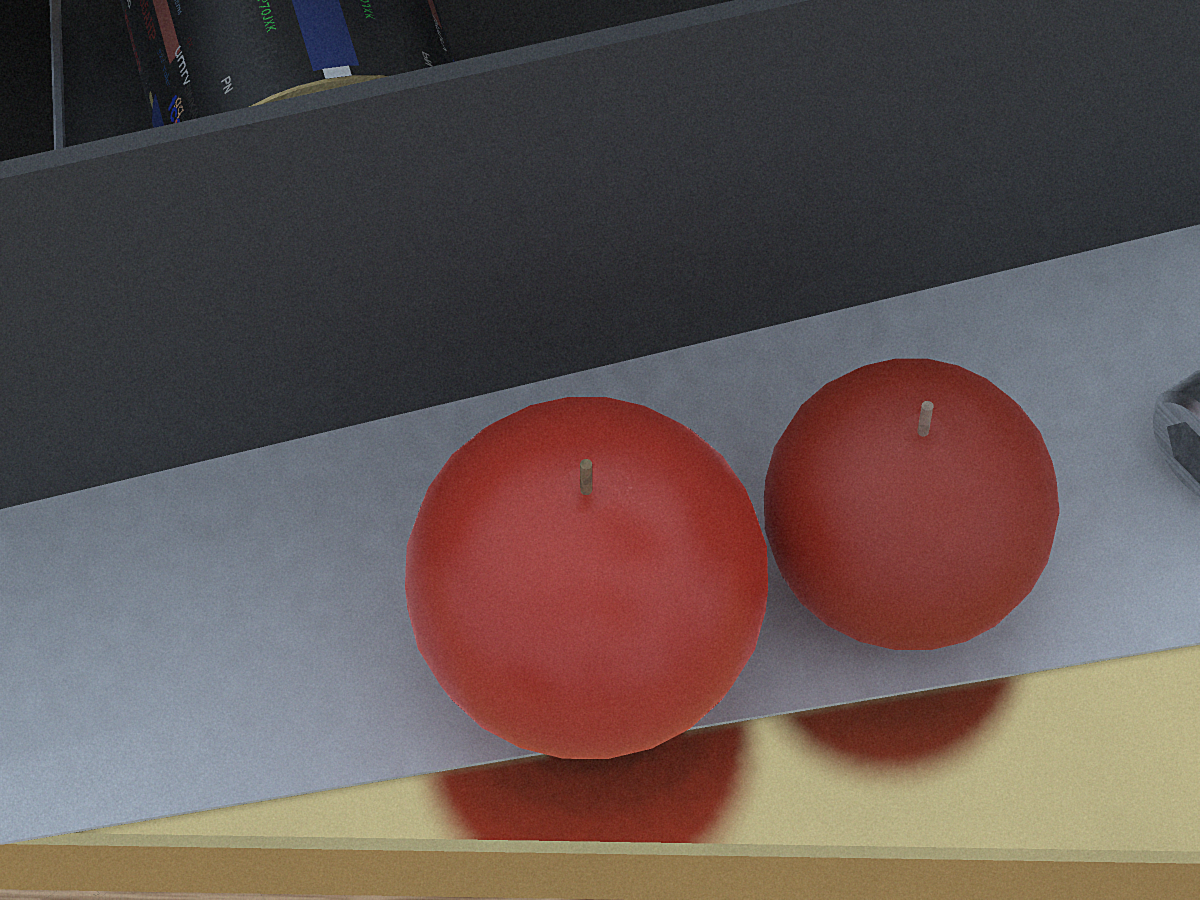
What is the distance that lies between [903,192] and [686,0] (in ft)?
0.370

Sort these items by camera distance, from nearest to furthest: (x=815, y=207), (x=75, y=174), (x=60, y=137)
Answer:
(x=75, y=174)
(x=815, y=207)
(x=60, y=137)

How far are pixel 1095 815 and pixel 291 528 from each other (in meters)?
0.197

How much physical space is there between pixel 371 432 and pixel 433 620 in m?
0.096

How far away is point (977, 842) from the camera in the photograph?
0.650m

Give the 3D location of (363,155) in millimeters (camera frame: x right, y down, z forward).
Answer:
(-50, -62, 622)

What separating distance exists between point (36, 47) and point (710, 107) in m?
0.205

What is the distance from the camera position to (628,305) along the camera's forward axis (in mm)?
697

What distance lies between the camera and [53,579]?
68.4cm

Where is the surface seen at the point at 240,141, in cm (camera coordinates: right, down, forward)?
(-7.4, -6.4, 60.7)

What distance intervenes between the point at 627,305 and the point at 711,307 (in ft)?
0.076

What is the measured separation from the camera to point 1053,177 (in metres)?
0.703

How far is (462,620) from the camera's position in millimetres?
614

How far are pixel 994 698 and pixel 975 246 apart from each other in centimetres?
11.7

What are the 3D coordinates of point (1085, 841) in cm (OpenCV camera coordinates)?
(10.7, 8.6, 65.0)

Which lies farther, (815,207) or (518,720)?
(815,207)

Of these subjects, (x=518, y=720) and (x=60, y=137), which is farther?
(x=60, y=137)

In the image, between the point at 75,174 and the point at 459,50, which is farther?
the point at 459,50

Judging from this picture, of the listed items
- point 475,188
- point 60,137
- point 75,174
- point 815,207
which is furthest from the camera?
point 60,137

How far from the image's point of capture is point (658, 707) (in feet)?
2.023

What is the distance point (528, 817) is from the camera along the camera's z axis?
2.142 feet

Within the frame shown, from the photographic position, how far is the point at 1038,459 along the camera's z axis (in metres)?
0.643

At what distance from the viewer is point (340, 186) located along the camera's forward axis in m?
0.629
